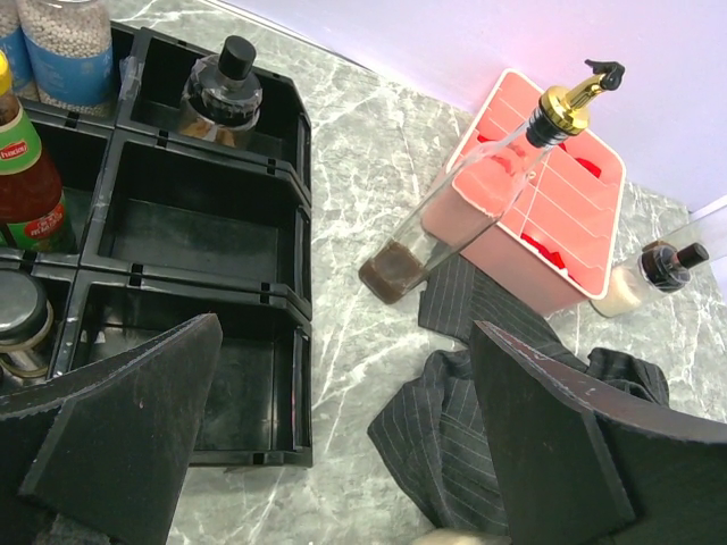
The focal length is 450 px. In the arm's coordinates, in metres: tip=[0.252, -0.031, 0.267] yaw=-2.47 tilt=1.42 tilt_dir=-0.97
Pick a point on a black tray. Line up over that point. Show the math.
Black tray: at (256, 425)
Going straight down, the gripper lands at: (220, 442)
Gap right in the picture ≈ 0.027 m
Gap up in the picture ≈ 0.016 m
Picture right, in the arm's axes = (cos(yaw), sin(yaw)) = (cos(-2.47), sin(-2.47)) = (-0.783, -0.622)
Picture up, in the arm's axes = (-sin(yaw), cos(yaw)) = (0.622, -0.783)
Move = gap right · picture right + gap up · picture up = 0.027 · (-0.783, -0.622) + 0.016 · (0.622, -0.783) = (-0.011, -0.029) m
Target = tip + move = (0.252, -0.031) + (-0.011, -0.029) = (0.241, -0.060) m
Length of the move = √((-0.011)² + (-0.029)²) = 0.031 m
Lined up to begin with (within 0.02 m)? 0.031 ≥ 0.02, so no
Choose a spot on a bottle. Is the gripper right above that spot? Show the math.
Bottle: at (412, 252)
Going straight down, the gripper lands at: (220, 442)
Gap right in the picture ≈ 0.125 m
Gap up in the picture ≈ 0.155 m
Picture right, in the arm's axes = (cos(yaw), sin(yaw)) = (cos(-2.47), sin(-2.47)) = (-0.783, -0.622)
Picture up, in the arm's axes = (-sin(yaw), cos(yaw)) = (0.622, -0.783)
Move = gap right · picture right + gap up · picture up = 0.125 · (-0.783, -0.622) + 0.155 · (0.622, -0.783) = (-0.001, -0.199) m
Target = tip + move = (0.252, -0.031) + (-0.001, -0.199) = (0.251, -0.230) m
Length of the move = √((-0.001)² + (-0.199)²) = 0.199 m
Lined up (within 0.02 m)? 0.199 ≥ 0.02, so no
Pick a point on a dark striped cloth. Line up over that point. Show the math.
Dark striped cloth: at (427, 436)
Going straight down, the gripper lands at: (220, 442)
Gap right in the picture ≈ 0.158 m
Gap up in the picture ≈ 0.010 m
Picture right, in the arm's axes = (cos(yaw), sin(yaw)) = (cos(-2.47), sin(-2.47)) = (-0.783, -0.622)
Picture up, in the arm's axes = (-sin(yaw), cos(yaw)) = (0.622, -0.783)
Move = gap right · picture right + gap up · picture up = 0.158 · (-0.783, -0.622) + 0.010 · (0.622, -0.783) = (-0.117, -0.106) m
Target = tip + move = (0.252, -0.031) + (-0.117, -0.106) = (0.135, -0.137) m
Length of the move = √((-0.117)² + (-0.106)²) = 0.158 m
Lined up to begin with (within 0.02 m)? 0.158 ≥ 0.02, so no
